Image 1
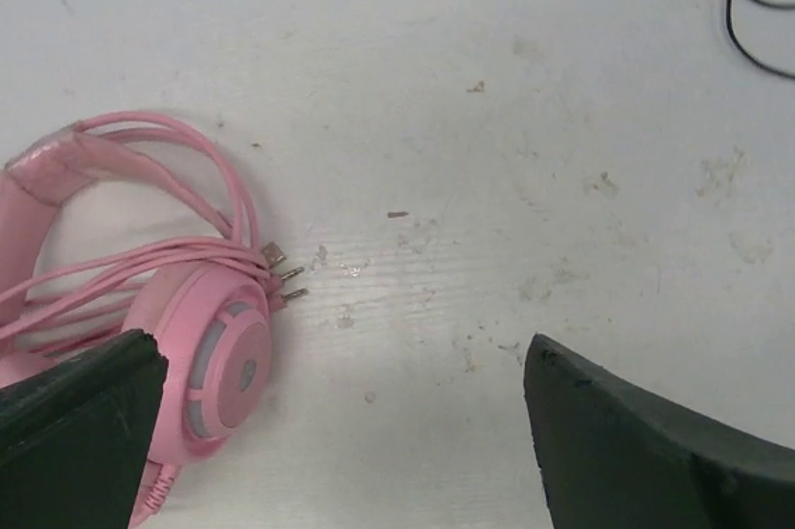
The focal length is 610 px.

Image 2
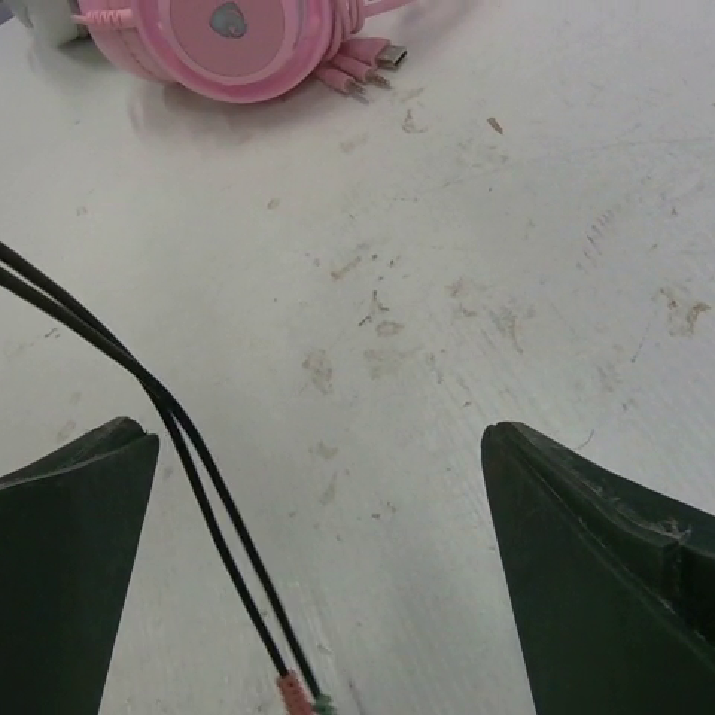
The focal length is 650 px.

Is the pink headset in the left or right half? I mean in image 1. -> left
